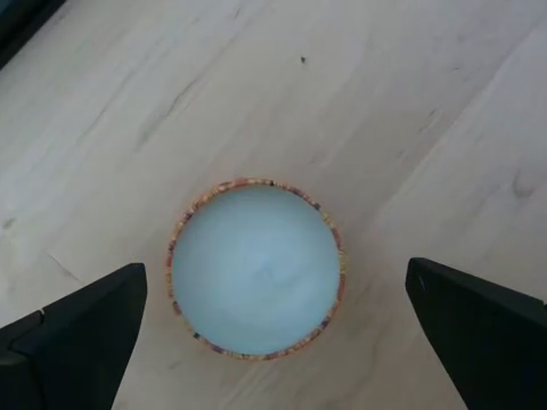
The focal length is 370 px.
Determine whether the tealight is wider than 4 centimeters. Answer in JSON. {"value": true}
